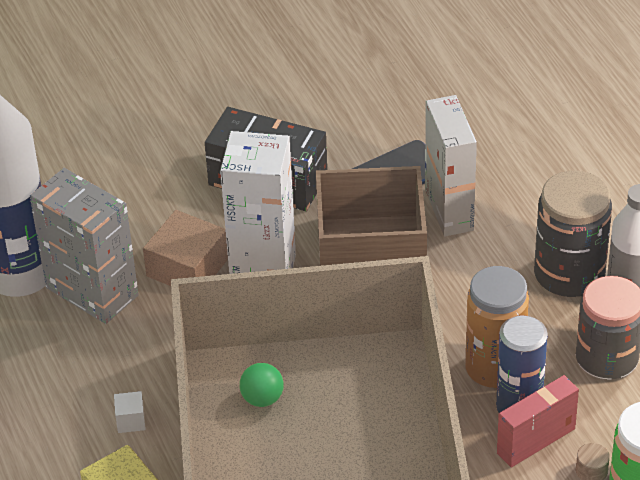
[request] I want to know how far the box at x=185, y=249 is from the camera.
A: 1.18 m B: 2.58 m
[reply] B
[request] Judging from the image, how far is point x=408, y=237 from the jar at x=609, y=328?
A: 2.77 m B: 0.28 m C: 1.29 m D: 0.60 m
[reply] B
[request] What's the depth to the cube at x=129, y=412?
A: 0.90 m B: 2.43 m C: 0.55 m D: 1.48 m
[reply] B
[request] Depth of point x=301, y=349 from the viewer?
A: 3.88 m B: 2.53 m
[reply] B
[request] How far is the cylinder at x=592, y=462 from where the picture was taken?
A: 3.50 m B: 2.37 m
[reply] B
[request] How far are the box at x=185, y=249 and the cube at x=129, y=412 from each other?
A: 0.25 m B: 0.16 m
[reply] A
